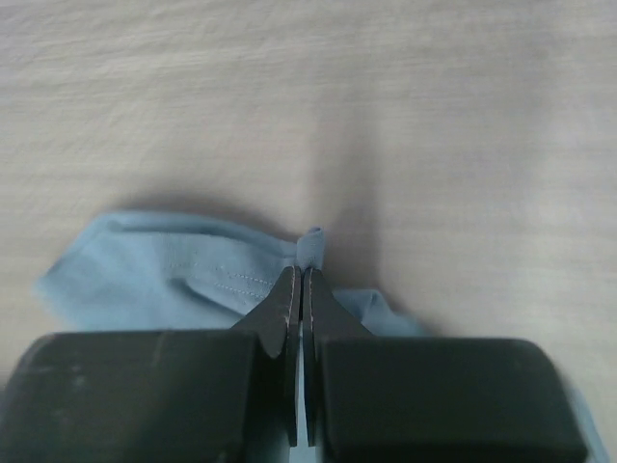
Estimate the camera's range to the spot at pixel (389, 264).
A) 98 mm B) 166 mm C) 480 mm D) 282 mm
B)
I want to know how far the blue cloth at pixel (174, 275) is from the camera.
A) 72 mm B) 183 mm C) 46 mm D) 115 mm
B)
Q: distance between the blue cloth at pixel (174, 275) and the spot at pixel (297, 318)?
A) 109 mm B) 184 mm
A)
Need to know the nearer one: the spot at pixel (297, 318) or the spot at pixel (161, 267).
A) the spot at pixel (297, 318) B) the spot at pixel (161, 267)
A)
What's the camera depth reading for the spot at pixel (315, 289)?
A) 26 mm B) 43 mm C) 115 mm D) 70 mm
C)
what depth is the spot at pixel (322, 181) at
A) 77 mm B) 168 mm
B)
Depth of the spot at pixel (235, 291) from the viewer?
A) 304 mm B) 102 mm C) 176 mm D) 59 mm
C)
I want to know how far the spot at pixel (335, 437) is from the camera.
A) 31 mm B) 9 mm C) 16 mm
A)
